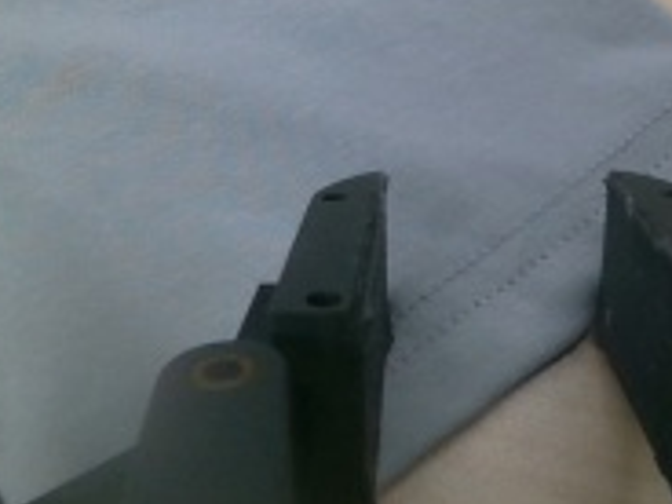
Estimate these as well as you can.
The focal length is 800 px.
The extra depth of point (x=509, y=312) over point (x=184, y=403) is 0.029 meters.
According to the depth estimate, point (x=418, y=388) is 0.092 meters from the camera.
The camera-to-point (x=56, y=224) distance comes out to 0.107 meters.
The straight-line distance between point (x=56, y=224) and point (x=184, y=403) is 0.052 meters.
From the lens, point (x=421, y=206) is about 0.101 meters away.
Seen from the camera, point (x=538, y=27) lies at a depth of 0.113 meters.
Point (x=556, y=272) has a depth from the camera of 0.094 meters.
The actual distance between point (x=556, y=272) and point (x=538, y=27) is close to 0.041 meters.
